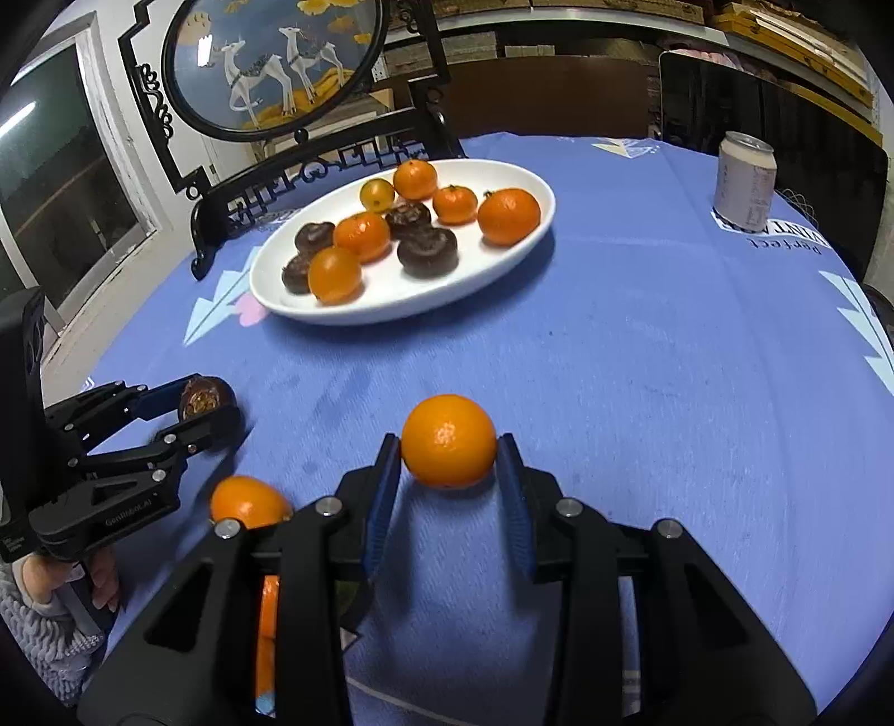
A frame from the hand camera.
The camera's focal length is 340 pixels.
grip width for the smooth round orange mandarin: 3.4 cm
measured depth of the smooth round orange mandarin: 11.3 cm
